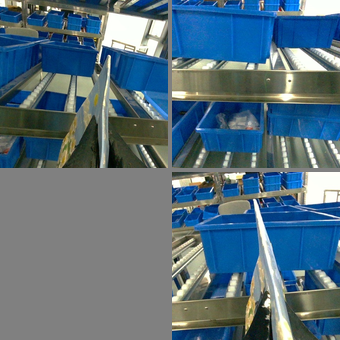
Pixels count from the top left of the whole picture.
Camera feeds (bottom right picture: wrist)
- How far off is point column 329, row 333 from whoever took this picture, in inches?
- ~33.2 in.
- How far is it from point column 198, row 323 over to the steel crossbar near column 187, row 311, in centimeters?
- ~4.8 cm.
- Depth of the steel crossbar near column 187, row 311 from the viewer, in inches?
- ~17.4 in.
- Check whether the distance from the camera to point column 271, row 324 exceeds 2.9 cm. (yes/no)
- Yes.
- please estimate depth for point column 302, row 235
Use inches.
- ~20.1 in.
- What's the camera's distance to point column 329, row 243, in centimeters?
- ~52.7 cm.
